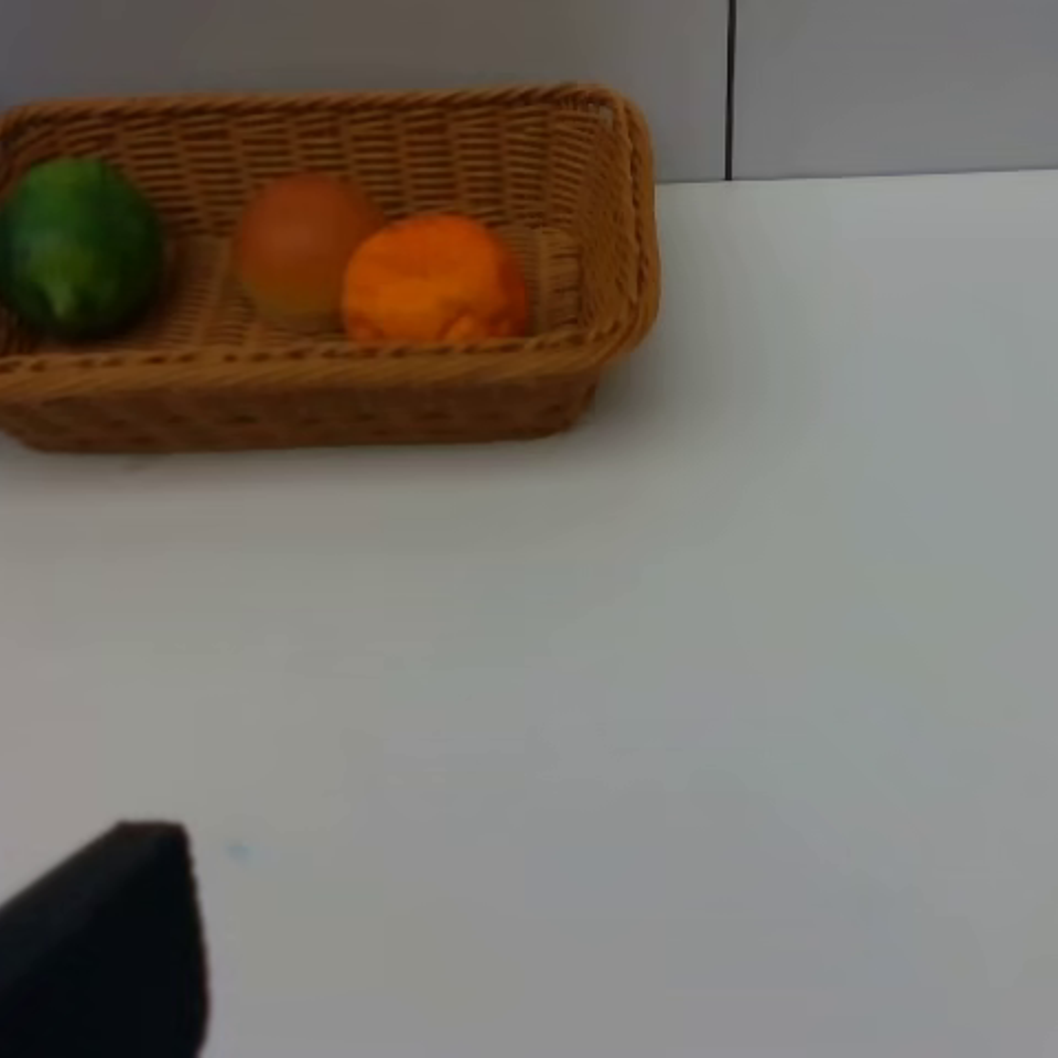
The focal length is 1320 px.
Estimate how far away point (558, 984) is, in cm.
38.9
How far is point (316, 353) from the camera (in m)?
0.481
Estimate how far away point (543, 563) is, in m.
0.501
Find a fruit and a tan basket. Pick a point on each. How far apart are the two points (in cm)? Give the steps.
Fruit: pixel (76, 247), depth ≈ 53.6 cm
Tan basket: pixel (545, 164), depth ≈ 62.0 cm
Offset in the image plane ≈ 18.9 cm
Depth offset = 62.0 − 53.6 = 8.4 cm
Straight-line distance = √(offset in the image plane² + depth offset²) = √(18.9² + 8.4²) = 20.7 cm
